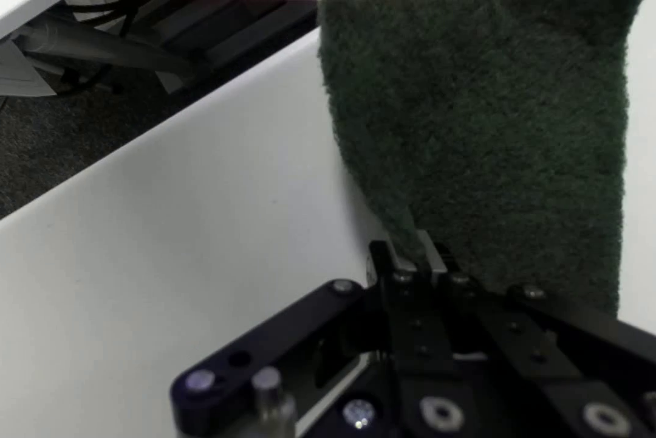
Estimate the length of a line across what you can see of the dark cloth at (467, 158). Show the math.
Actual size: about 10.4 cm
Endpoints: (342, 158), (625, 158)
Size in pixels = 625 - 342 = 283 px
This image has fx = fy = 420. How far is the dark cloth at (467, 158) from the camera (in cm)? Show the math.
Distance from the camera = focal length * actual size / size in pixels = 420 * 10.4 / 283 = 15.4 cm
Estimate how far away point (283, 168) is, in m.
0.16
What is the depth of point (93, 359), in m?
0.18
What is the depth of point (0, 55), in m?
0.49
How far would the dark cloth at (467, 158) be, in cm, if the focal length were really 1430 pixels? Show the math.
Distance from the camera = focal length * actual size / size in pixels = 1430 * 10.4 / 283 = 52.6 cm
